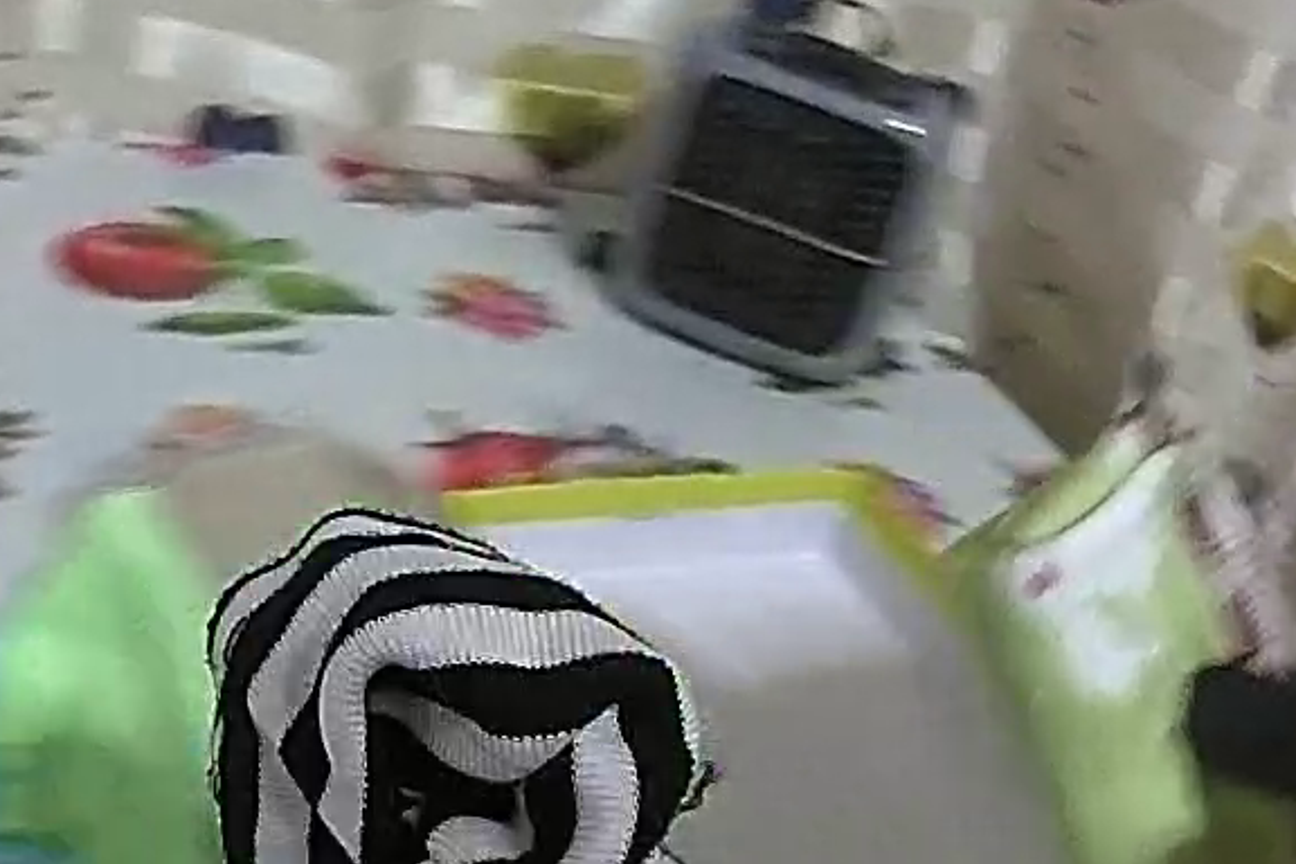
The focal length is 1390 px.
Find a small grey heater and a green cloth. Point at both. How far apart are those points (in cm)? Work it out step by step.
Small grey heater: pixel (781, 208), depth ≈ 52.5 cm
Green cloth: pixel (93, 716), depth ≈ 28.0 cm
Difference in the image plane ≈ 26.2 cm
Depth difference = 52.5 − 28.0 = 24.5 cm
Straight-line distance = √(difference in the image plane² + depth difference²) = √(26.2² + 24.5²) = 35.9 cm
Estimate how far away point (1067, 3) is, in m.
0.619
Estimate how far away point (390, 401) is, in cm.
48.4
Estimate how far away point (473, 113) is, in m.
0.632
